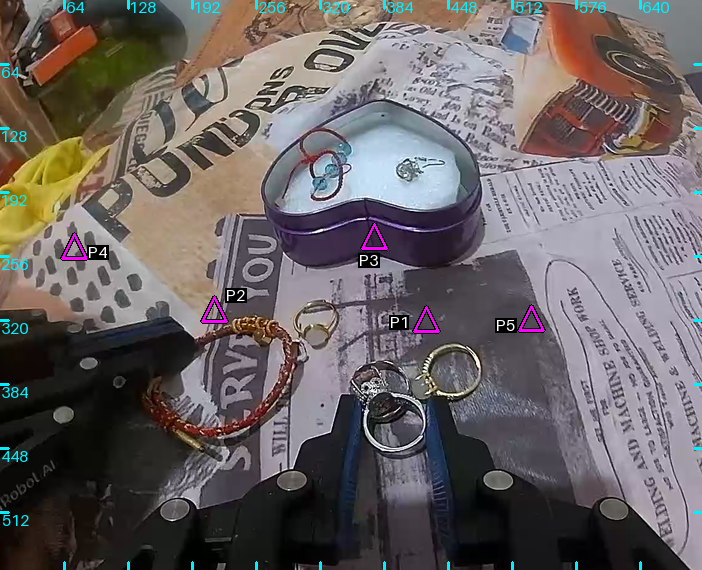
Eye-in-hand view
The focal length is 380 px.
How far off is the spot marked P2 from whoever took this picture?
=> 165mm
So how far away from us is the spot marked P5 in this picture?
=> 137mm
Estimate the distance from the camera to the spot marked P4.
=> 167mm
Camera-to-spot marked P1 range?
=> 147mm
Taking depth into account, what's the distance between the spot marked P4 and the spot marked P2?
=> 95mm
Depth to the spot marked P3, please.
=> 169mm
